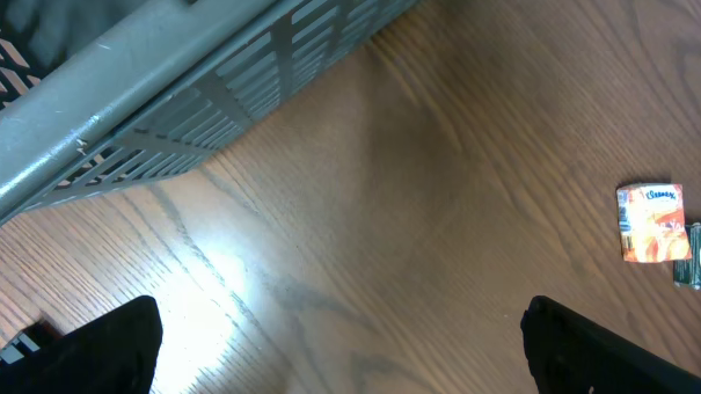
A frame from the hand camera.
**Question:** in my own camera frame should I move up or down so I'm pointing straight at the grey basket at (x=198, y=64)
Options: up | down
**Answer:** up

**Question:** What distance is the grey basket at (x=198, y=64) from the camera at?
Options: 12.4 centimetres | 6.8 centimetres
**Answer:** 12.4 centimetres

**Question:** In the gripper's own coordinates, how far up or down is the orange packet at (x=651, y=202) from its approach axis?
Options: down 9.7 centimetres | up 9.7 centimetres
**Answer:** down 9.7 centimetres

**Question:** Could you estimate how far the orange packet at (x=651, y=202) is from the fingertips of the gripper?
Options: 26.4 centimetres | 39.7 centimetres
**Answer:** 39.7 centimetres

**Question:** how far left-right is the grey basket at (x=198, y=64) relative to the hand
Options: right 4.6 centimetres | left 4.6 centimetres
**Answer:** left 4.6 centimetres

